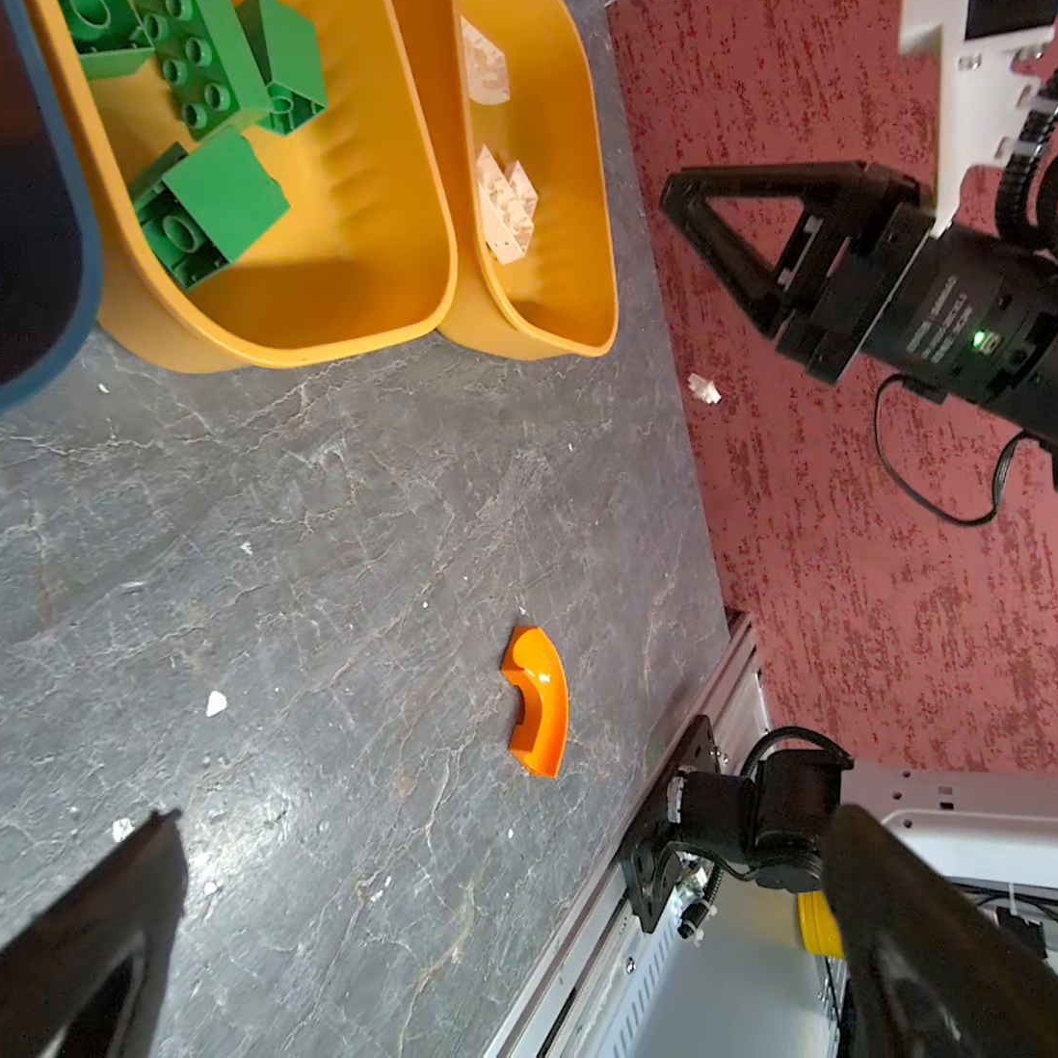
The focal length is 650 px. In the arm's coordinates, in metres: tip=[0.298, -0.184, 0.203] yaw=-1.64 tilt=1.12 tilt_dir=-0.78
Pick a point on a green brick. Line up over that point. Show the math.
Green brick: at (284, 39)
Going straight down, the gripper lands at: (18, 754)
Gap right in the picture: about 0.039 m
Gap up in the picture: about 0.276 m
Picture right, in the arm's axes = (cos(yaw), sin(yaw)) = (cos(-1.64), sin(-1.64)) = (-0.069, -0.998)
Picture up, in the arm's axes = (-sin(yaw), cos(yaw)) = (0.998, -0.069)
Move = gap right * picture right + gap up * picture up = 0.039 * (-0.069, -0.998) + 0.276 * (0.998, -0.069) = (0.273, -0.058) m
New position = tip + move = (0.298, -0.184) + (0.273, -0.058) = (0.571, -0.242) m
Distance to move = sqrt(0.273^2 + (-0.058)^2) = 0.279 m
Lined up before moving (within 0.02 m)? 0.279 >= 0.02, so no
